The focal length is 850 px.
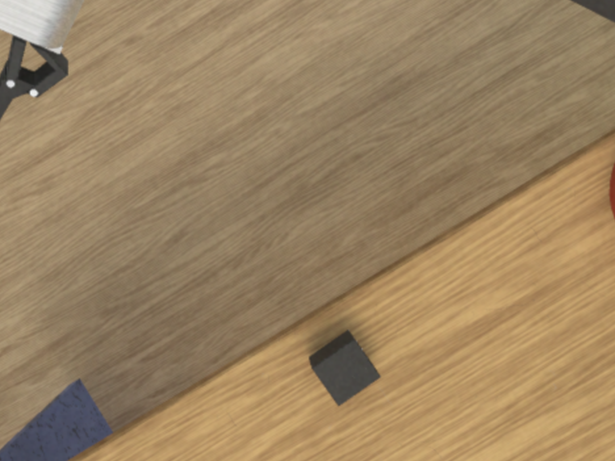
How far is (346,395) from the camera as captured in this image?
61.2cm

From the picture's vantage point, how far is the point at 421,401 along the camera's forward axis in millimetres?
661

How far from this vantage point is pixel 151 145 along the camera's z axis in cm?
131.0

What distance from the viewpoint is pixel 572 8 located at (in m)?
1.335

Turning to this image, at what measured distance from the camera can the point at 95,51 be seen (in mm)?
1301

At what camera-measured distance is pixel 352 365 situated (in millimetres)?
612

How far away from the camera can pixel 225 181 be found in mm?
1318

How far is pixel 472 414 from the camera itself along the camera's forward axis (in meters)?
0.663
